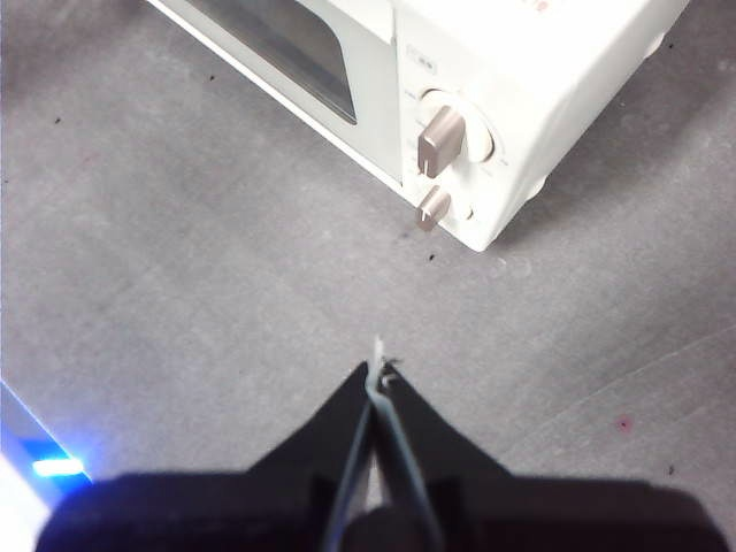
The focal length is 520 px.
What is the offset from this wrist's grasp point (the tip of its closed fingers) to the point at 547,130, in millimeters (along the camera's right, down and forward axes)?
(62, -78, 53)

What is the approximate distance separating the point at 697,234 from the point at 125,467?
40.6 centimetres

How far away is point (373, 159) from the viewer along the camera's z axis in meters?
0.324

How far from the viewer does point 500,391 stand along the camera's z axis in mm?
334

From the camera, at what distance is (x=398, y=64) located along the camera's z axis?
0.202 meters

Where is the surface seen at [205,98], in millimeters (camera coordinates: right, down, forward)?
(-130, -133, 393)

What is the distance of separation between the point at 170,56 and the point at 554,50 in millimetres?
339

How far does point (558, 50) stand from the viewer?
0.160m

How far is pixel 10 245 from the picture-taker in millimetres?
373

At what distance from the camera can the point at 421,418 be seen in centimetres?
9.8

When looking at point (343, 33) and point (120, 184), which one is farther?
point (120, 184)

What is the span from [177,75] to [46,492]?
1.005ft

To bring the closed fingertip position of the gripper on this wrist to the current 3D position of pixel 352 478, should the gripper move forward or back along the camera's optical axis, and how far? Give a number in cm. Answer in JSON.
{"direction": "back", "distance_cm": 4.4}

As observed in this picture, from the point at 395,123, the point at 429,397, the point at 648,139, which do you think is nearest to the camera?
the point at 395,123

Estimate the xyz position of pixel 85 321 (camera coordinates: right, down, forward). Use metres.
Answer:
(-0.200, 0.032, 0.358)

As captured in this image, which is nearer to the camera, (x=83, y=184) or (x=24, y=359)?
(x=24, y=359)

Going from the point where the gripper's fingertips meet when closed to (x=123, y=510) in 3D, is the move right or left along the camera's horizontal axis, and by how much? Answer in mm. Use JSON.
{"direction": "left", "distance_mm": 25}

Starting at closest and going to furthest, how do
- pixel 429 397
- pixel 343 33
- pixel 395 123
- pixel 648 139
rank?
1. pixel 343 33
2. pixel 395 123
3. pixel 429 397
4. pixel 648 139

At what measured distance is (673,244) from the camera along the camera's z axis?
0.349 meters

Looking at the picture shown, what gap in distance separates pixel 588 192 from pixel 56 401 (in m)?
0.387

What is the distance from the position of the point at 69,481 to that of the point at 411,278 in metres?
0.258

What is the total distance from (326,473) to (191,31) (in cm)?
36.9

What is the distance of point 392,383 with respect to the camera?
115 millimetres

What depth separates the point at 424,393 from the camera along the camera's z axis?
13.26 inches

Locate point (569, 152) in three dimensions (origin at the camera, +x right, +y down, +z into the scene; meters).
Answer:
(0.136, -0.086, 0.367)

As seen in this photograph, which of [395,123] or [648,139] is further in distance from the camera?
[648,139]

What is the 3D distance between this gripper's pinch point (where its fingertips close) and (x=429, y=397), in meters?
0.212
